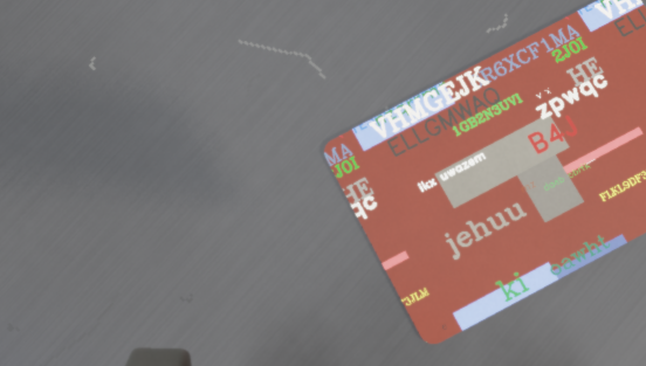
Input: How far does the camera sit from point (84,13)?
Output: 19.0 cm.
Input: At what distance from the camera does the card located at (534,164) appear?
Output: 17.0 cm.
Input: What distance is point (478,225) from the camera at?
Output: 16.9 cm.
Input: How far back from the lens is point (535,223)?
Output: 16.7 cm.
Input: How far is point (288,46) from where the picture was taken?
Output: 18.3 cm.
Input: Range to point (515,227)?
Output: 16.8 cm.
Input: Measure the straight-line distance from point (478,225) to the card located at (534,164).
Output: 2.0 cm.
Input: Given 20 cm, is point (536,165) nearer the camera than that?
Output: Yes.
